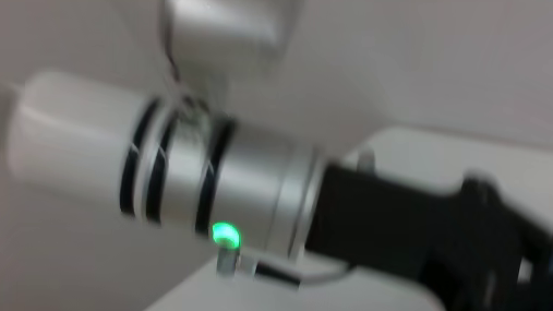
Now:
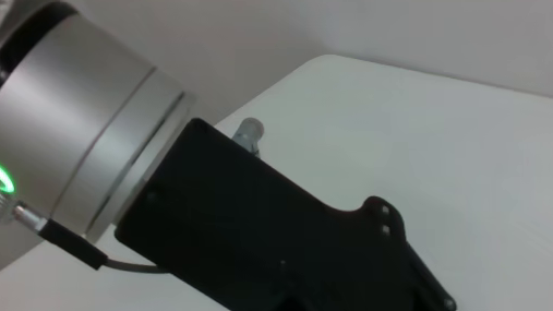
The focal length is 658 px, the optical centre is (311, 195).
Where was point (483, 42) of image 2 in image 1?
[542, 121]
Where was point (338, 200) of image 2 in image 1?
hidden
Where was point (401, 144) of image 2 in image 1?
hidden
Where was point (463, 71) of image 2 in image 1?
[524, 147]
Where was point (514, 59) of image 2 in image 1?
out of view
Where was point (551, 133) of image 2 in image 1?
out of view
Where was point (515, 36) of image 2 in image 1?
out of view
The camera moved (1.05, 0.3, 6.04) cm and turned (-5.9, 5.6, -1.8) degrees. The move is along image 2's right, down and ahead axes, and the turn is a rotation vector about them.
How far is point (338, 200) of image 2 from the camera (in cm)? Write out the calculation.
Match in image 1: hidden, so can't triangulate
Estimated depth ≈ 54.0 cm
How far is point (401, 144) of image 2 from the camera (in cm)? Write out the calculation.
Match in image 1: hidden, so can't triangulate
Estimated depth ≈ 56.8 cm
